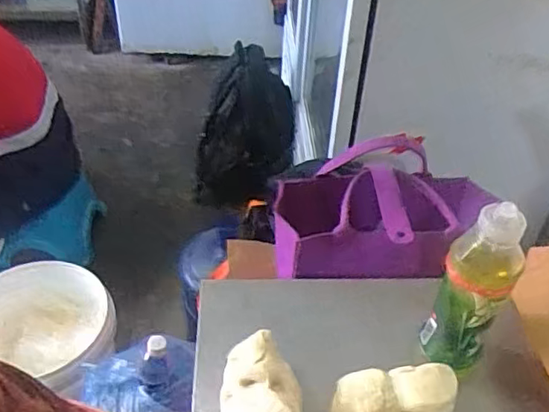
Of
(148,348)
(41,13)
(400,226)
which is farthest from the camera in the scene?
(41,13)

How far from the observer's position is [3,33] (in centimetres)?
143.3

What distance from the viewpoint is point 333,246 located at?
0.79 m

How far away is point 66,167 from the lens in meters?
1.56

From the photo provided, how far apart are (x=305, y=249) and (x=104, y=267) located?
115.0cm

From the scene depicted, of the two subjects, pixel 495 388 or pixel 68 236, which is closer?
pixel 495 388

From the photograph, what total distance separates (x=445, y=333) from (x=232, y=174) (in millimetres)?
1351

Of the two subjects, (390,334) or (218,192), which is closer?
(390,334)

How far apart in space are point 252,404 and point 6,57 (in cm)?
121.7

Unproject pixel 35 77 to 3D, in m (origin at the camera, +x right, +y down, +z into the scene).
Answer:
(-0.624, -0.335, 1.522)

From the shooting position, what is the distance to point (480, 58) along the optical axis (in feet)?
3.81

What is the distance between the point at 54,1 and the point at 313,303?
2141 mm

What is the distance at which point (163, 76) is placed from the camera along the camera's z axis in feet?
7.93

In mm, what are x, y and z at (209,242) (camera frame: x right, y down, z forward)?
(-143, 81, 1292)

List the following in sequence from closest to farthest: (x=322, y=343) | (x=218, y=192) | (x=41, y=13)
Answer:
(x=322, y=343)
(x=218, y=192)
(x=41, y=13)

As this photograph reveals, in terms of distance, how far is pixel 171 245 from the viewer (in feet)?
6.08

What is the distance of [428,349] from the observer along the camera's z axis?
25.48 inches

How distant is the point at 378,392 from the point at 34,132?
48.59 inches

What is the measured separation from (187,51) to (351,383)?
6.728 ft

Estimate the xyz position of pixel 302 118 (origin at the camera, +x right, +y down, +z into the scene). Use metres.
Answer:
(0.089, -0.283, 1.891)

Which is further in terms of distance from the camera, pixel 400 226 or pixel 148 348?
pixel 148 348

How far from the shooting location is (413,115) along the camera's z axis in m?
1.31

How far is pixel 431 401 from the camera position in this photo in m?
0.60
